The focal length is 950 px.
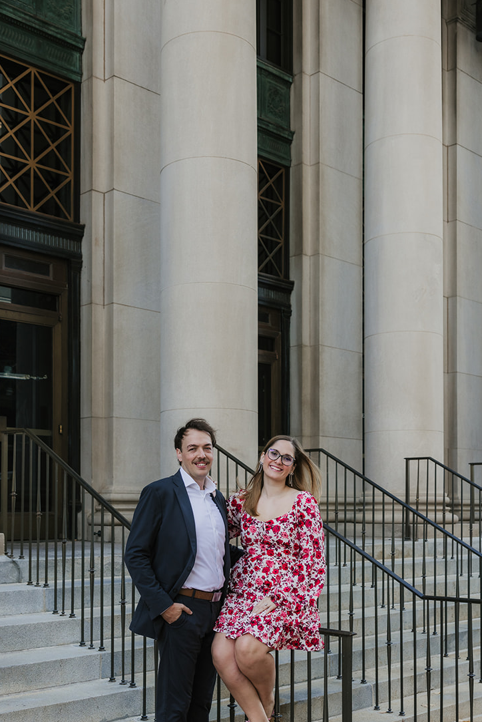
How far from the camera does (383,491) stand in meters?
10.7

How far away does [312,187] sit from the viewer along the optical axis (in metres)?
16.2

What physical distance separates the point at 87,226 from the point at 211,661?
331 inches

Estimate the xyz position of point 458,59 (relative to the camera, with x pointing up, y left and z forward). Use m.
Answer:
(6.13, -4.42, 19.38)

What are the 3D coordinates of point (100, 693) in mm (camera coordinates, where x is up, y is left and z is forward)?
(-2299, 972, 6576)

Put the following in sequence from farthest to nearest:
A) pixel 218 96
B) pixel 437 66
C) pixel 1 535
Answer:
pixel 437 66 > pixel 218 96 > pixel 1 535

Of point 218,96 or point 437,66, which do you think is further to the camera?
point 437,66

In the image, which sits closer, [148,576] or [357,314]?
[148,576]

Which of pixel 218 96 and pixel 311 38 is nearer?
pixel 218 96

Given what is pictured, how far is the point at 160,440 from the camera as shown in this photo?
12134 millimetres

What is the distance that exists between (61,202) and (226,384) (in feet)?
13.0

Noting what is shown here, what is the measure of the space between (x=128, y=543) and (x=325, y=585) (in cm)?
437

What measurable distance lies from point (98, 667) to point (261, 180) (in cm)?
1048

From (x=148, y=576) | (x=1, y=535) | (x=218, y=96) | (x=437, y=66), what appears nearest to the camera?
(x=148, y=576)

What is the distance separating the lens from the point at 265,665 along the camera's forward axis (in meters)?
5.45

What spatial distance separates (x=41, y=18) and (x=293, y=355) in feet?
21.6

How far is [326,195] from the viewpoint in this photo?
16178 mm

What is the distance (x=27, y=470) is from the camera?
40.9 feet

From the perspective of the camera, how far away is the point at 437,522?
13402mm

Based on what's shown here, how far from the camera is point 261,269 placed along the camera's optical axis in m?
15.7

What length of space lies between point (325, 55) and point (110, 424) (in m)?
7.84

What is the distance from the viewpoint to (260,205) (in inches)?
625

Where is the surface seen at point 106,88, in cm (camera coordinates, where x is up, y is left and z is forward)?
(373, 183, 1305)
